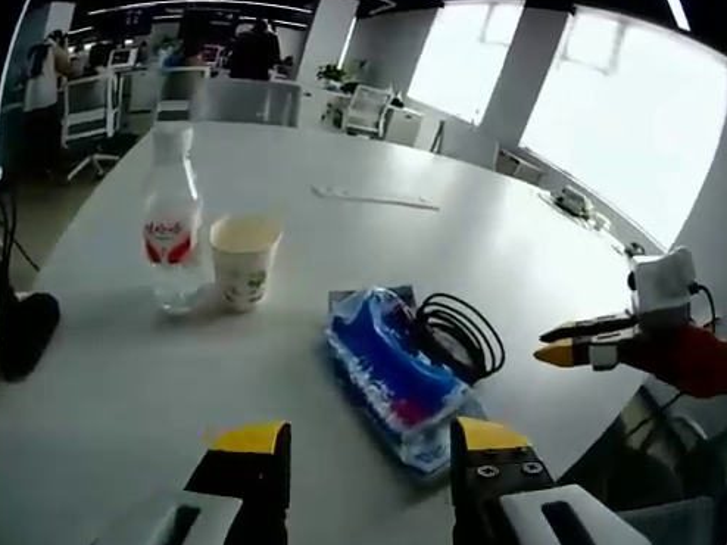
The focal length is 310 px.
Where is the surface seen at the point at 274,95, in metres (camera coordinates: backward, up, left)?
(-1.006, 0.673, 0.338)

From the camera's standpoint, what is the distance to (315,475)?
190 mm

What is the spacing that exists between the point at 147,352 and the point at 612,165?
2.923 m

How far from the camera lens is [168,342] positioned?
24.0 centimetres

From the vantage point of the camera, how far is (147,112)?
11.246 feet

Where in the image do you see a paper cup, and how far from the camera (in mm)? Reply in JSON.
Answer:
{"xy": [245, 261], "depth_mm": 255}

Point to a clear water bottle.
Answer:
[171, 239]

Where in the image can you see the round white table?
(112, 394)

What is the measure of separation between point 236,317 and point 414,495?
9.06 inches

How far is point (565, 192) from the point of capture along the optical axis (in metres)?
1.475

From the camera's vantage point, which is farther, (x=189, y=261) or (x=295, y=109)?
(x=295, y=109)

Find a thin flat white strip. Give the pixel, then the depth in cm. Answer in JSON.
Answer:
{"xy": [374, 199], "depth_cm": 63.0}

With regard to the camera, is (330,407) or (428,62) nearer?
(330,407)

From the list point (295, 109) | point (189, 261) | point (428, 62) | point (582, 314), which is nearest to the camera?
point (189, 261)

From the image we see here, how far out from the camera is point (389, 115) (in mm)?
3213

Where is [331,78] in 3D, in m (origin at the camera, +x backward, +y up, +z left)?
(-3.202, 2.325, 0.391)

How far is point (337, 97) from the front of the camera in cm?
312.0

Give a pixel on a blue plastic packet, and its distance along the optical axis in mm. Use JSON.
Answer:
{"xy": [389, 376], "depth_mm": 251}

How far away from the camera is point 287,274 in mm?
365

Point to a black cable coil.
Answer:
(459, 335)

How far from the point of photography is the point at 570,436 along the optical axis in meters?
0.263

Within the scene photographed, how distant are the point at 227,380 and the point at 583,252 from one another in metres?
1.098

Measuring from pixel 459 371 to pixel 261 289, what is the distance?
21.1cm
